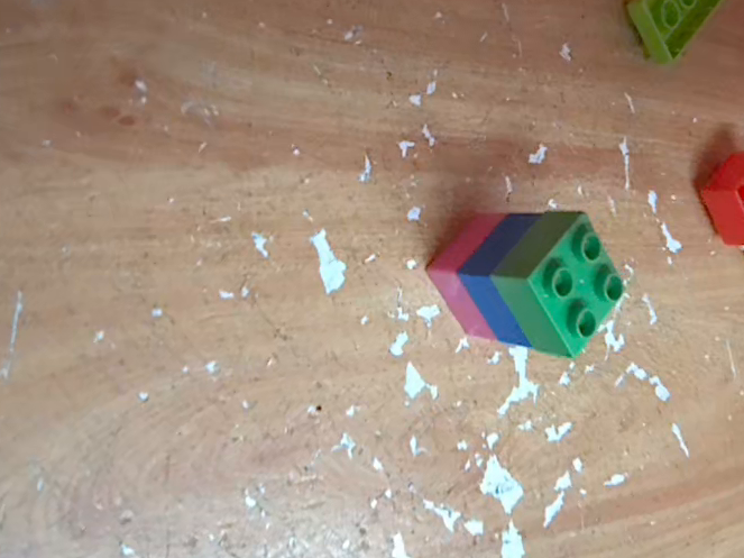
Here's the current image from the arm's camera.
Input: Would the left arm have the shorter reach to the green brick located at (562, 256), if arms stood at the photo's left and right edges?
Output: No.
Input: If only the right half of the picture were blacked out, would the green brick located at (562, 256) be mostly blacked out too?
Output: Yes.
